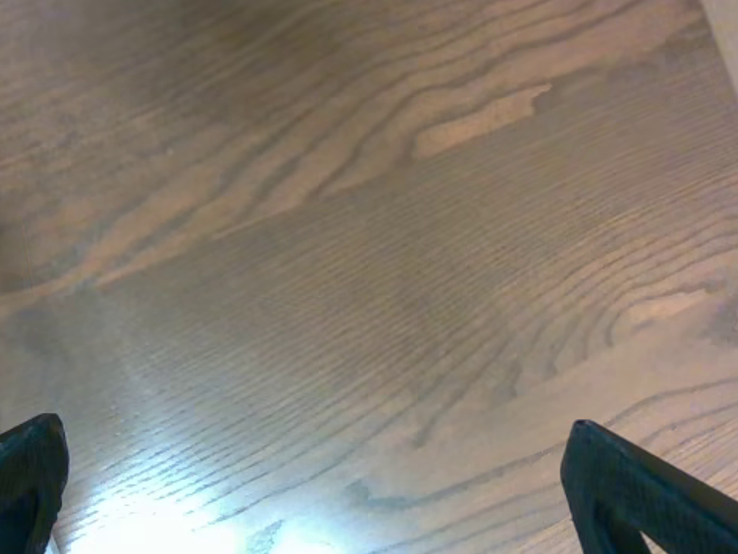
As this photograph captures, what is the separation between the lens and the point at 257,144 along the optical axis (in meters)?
0.32

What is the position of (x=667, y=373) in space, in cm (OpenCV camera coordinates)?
(22.3, 7.3, 40.3)

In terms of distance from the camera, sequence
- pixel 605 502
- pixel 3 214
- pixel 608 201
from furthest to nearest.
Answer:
pixel 608 201
pixel 3 214
pixel 605 502

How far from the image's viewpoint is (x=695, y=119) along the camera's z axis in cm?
41.7

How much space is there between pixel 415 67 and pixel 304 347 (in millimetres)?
205

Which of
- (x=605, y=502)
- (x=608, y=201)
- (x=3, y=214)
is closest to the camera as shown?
(x=605, y=502)

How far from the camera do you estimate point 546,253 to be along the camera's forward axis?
375mm

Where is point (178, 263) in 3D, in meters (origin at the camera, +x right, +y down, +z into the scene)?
(-0.118, -0.008, 0.300)

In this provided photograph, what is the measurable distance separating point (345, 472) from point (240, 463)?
0.07 metres

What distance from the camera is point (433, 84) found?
0.35m

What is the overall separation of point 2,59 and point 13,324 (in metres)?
0.16

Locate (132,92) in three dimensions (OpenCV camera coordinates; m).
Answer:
(-0.146, -0.114, 0.294)

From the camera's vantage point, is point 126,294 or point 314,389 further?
point 314,389

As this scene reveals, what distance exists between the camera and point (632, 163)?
1.308ft

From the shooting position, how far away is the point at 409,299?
1.127ft

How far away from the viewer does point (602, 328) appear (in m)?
0.39

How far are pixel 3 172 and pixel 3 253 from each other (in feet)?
0.16

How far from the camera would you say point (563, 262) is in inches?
14.93

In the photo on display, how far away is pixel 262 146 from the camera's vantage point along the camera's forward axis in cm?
31.7

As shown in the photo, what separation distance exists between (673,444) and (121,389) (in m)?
0.40

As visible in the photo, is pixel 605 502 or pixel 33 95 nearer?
pixel 605 502

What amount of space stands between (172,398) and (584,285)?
11.69 inches
